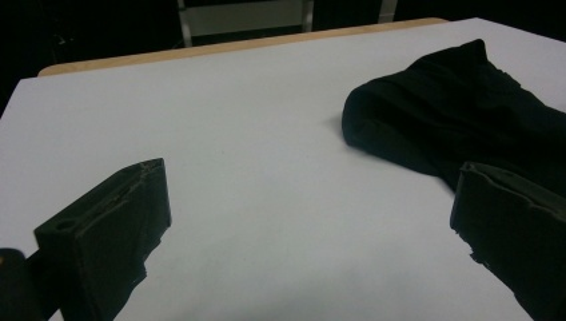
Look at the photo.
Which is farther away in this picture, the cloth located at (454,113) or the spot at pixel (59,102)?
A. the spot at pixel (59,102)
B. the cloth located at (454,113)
A. the spot at pixel (59,102)
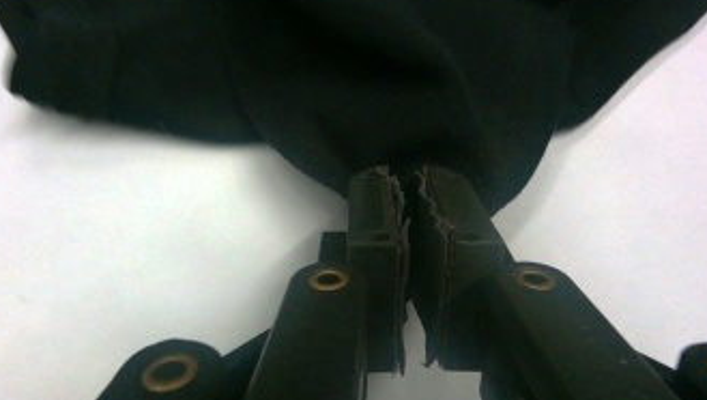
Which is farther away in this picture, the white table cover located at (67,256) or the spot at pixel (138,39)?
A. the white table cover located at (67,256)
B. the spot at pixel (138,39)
B. the spot at pixel (138,39)
